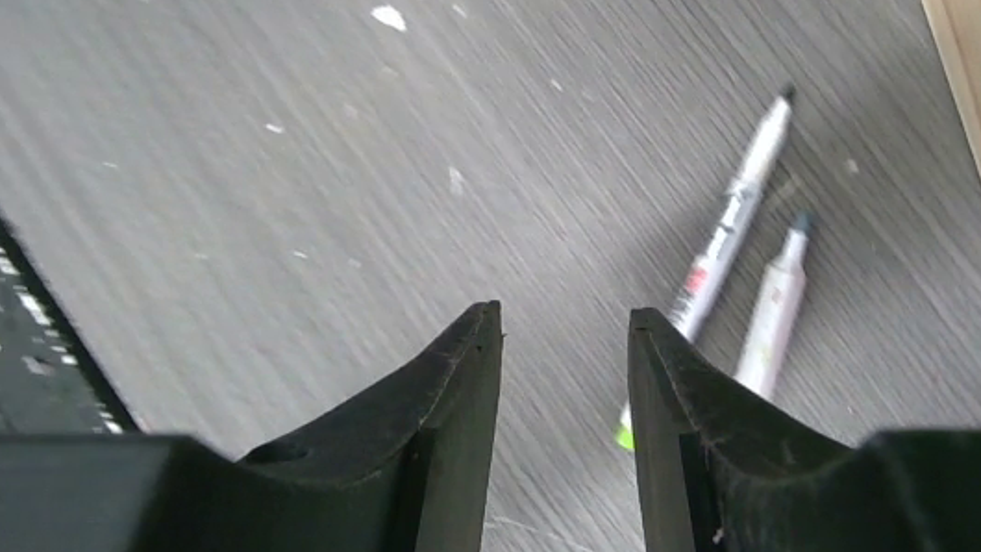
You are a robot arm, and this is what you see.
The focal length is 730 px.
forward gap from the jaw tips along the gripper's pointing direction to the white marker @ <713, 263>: 6.5 centimeters
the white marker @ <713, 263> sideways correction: right by 4.8 centimeters
